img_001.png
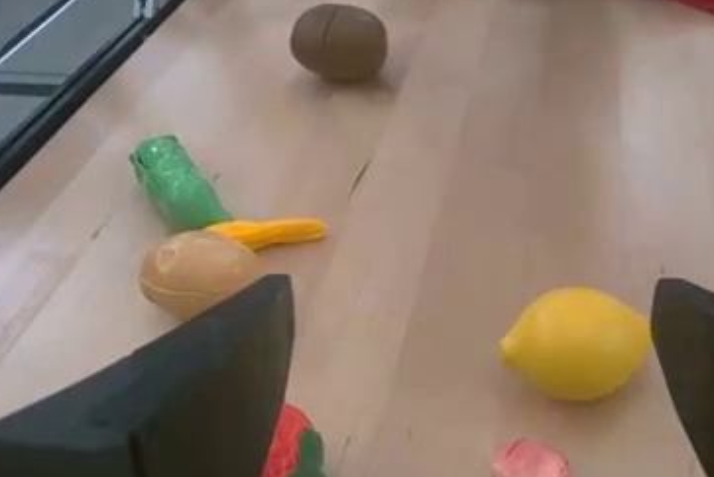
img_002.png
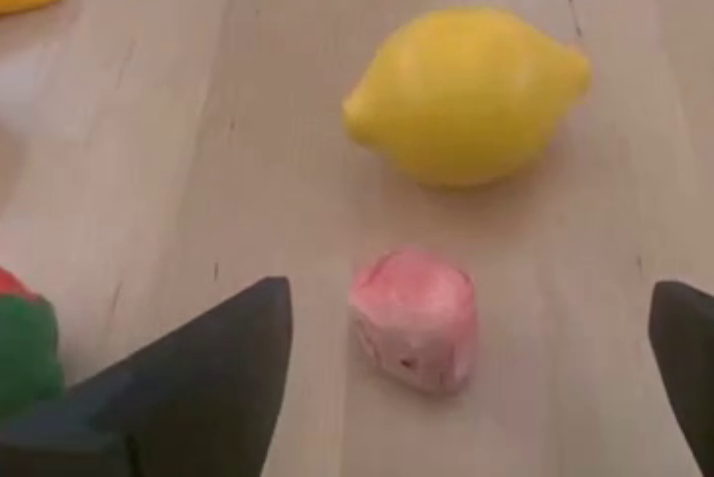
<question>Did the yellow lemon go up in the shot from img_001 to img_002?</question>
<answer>yes</answer>
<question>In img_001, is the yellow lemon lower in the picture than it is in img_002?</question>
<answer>yes</answer>
